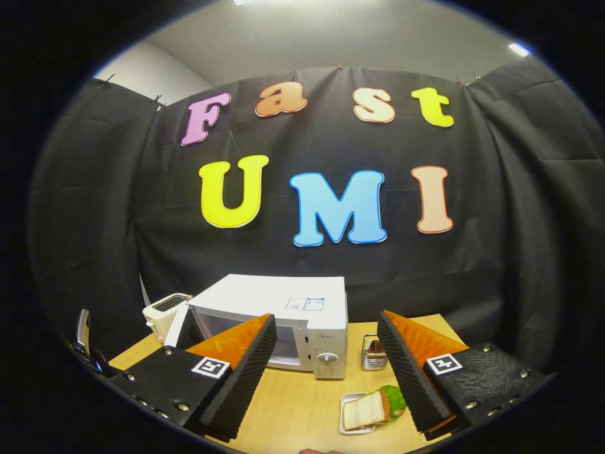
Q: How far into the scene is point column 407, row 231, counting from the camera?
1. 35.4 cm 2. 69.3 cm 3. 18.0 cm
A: 2.
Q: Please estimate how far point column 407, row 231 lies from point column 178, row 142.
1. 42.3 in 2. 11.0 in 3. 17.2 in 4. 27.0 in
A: 1.
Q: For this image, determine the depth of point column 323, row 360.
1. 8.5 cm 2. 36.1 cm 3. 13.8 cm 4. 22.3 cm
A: 2.
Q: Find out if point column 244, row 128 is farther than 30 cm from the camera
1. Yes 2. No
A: 1.
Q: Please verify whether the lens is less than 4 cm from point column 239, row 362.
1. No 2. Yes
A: 1.
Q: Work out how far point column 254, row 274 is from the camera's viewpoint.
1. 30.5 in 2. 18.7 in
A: 1.
